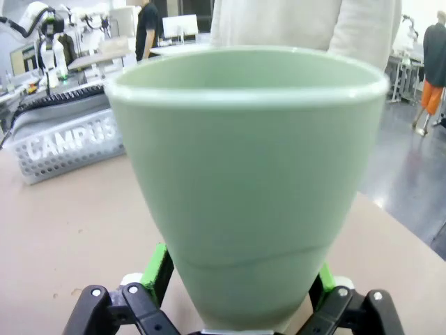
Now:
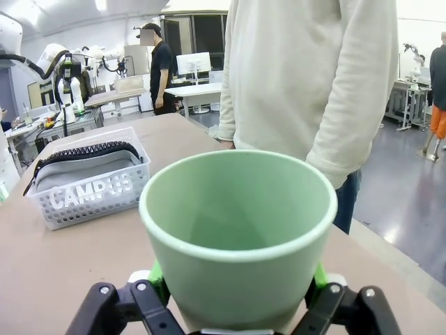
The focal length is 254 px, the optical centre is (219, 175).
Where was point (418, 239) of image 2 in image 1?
[406, 210]
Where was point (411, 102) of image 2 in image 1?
[402, 76]
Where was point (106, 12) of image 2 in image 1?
out of view
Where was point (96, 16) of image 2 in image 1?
out of view
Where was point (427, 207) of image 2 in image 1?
[415, 179]
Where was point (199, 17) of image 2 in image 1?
out of view
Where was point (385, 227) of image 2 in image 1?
[372, 195]
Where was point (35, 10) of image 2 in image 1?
out of view
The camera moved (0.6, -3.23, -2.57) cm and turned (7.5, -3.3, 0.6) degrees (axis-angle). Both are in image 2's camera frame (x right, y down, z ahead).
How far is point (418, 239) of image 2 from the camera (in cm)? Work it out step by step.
Match in image 1: (406, 210)
Lens distortion: too large to triangulate
Depth ≈ 119.5 cm
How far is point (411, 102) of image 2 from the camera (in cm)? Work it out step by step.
Match in image 1: (402, 76)
Lens distortion: too large to triangulate
Depth ≈ 293.2 cm
